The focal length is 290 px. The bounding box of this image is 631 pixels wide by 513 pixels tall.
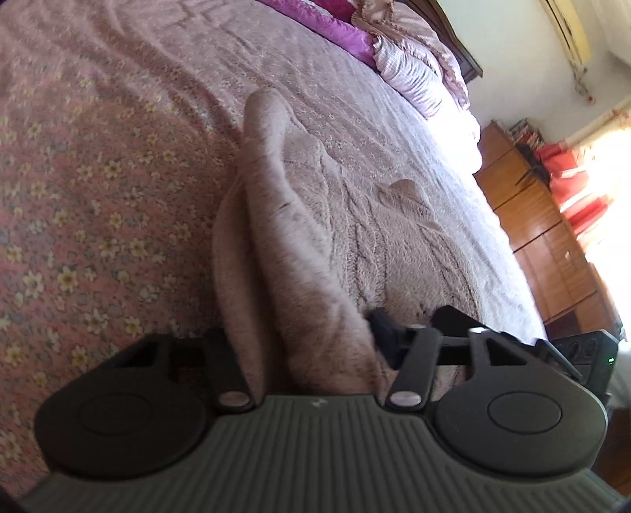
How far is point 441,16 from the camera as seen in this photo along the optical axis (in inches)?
58.17

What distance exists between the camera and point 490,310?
1.412ft

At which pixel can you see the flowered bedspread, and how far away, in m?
(99, 197), 0.122 m

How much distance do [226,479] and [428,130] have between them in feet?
4.137

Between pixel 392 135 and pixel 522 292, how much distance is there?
2.088 ft

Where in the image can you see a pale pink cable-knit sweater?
[355,237]

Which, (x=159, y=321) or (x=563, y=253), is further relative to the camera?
(x=563, y=253)

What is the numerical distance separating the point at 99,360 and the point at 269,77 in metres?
0.386

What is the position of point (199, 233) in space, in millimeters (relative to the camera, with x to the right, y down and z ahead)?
(-69, -5, 156)

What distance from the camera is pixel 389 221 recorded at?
0.766 feet

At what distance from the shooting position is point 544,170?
1639mm

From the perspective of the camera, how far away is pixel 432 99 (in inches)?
45.46

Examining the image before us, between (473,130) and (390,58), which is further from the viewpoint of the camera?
(473,130)

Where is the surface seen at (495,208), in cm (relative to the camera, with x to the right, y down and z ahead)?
(131.5, -26.1, 191.1)

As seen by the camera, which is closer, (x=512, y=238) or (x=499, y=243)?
(x=499, y=243)

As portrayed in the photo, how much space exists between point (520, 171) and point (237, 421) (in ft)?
7.887

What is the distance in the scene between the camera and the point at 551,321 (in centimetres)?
130.7

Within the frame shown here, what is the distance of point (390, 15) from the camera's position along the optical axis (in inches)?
45.47

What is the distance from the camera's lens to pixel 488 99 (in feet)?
6.581
